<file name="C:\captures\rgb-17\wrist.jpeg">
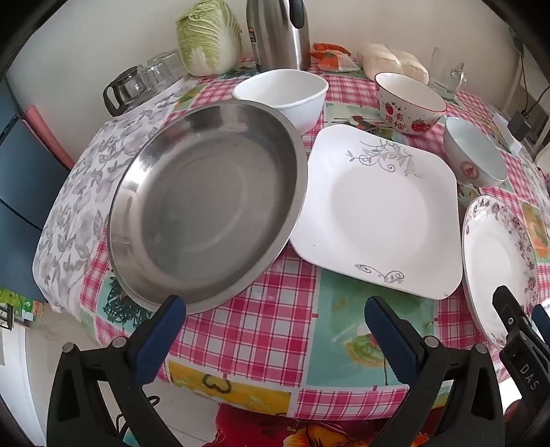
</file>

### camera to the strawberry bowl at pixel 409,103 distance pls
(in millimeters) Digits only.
180

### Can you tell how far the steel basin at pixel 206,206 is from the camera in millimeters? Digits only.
209

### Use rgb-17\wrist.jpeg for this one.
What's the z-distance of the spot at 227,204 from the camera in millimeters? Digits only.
204

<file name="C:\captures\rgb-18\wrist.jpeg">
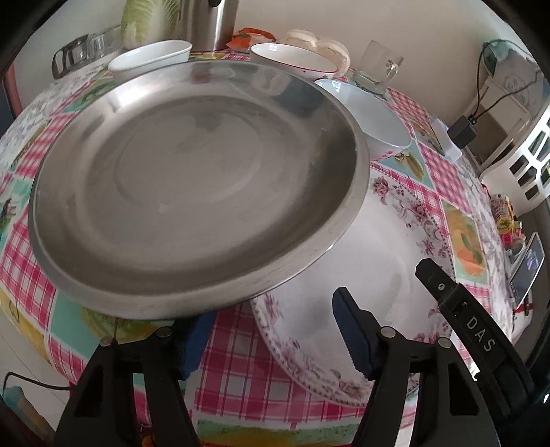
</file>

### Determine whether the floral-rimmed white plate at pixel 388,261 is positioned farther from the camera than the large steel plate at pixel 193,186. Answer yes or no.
yes

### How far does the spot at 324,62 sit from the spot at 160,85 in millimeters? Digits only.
214

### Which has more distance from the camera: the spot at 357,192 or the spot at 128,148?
spot at 128,148

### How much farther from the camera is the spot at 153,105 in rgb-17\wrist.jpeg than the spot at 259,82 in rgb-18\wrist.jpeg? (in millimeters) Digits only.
224

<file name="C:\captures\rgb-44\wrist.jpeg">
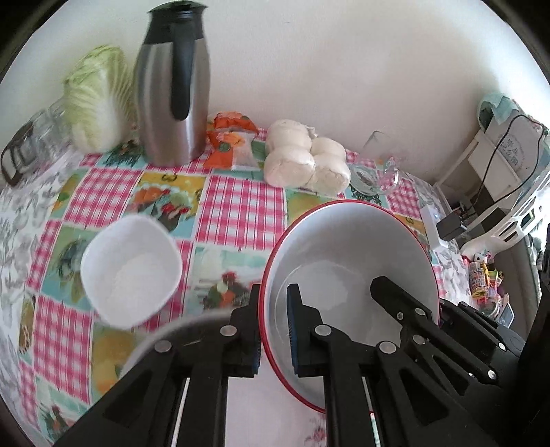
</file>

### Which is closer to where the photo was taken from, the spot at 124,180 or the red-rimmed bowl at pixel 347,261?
red-rimmed bowl at pixel 347,261

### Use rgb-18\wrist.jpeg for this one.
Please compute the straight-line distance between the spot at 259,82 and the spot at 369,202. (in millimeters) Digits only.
152

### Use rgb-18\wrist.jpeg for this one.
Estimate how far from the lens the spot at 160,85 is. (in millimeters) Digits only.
138

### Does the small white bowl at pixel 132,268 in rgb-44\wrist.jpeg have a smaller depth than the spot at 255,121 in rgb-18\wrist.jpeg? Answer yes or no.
no

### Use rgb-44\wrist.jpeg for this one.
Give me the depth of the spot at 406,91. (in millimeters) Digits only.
347

